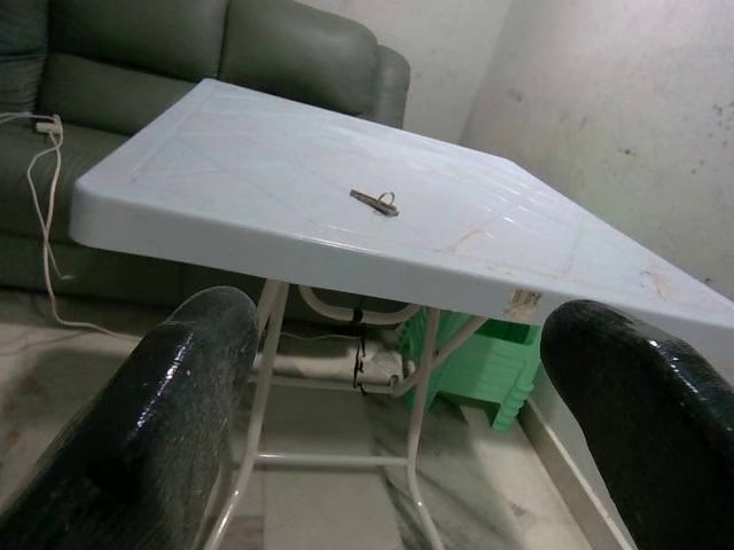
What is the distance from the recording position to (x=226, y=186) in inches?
17.38

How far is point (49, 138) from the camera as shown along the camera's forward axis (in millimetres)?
1144

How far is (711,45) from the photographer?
1.034 meters

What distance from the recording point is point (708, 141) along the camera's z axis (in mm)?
1001

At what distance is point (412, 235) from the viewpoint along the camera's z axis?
46.9 cm

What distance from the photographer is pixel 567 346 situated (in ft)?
0.309

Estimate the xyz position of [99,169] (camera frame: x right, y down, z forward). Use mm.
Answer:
(-227, -88, 383)

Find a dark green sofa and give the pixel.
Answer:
(287, 57)

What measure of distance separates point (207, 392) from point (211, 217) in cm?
32.2

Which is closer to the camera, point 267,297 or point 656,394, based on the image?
point 656,394

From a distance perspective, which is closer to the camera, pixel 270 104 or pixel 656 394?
pixel 656 394

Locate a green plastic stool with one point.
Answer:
(487, 367)

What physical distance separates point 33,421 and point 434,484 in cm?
86.6

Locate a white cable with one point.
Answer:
[49, 195]

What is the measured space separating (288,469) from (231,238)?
2.586 ft

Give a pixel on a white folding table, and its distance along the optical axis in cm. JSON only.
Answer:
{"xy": [229, 173], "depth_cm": 47.4}

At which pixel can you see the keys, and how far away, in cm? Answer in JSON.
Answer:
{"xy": [374, 202], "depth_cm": 51.4}

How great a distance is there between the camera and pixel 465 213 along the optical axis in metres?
0.600

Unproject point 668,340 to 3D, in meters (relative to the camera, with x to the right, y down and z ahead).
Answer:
(0.048, 0.011, 0.075)

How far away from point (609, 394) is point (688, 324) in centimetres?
53.2

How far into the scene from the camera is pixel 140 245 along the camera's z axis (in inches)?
14.29

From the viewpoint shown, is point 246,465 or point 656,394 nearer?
point 656,394
